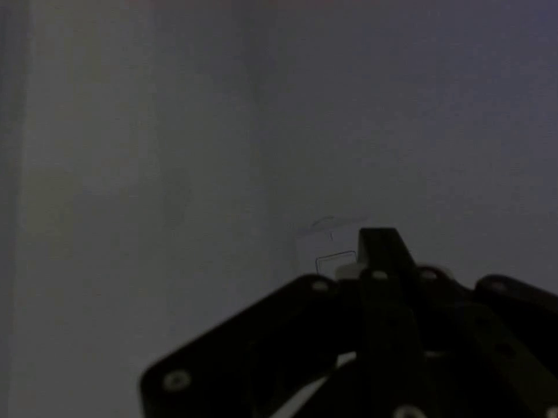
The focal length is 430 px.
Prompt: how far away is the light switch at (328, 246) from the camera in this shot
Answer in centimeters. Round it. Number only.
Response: 35

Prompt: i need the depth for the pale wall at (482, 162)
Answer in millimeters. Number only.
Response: 307

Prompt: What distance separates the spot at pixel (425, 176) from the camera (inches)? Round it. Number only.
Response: 13

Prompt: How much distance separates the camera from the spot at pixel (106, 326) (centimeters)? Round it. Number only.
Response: 20

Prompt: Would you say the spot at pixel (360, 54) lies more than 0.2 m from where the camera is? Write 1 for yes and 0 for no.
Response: 1

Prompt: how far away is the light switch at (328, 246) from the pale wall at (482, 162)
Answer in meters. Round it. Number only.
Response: 0.13

